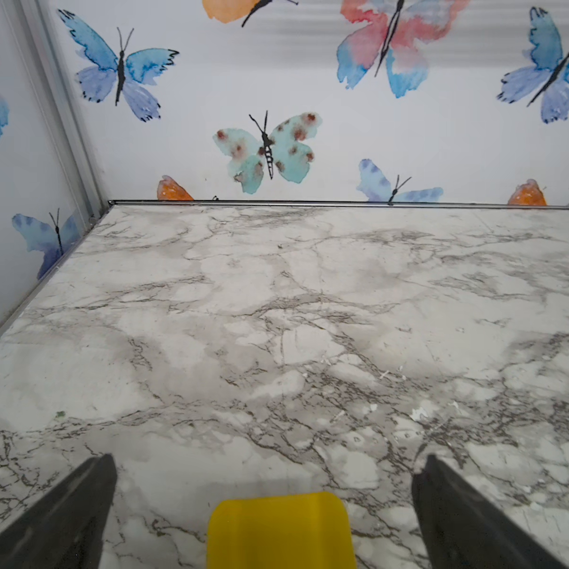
- pointing at the yellow toy shovel at (279, 532): required horizontal and vertical move
No need to be exact. Tell me briefly.
- Correction is 10 millimetres to the right and 82 millimetres down.
- Give the along-axis distance from the fingertip plane to the yellow toy shovel at (279, 532). No need to be exact. Tell me briefly.
- The yellow toy shovel at (279, 532): 26 millimetres.
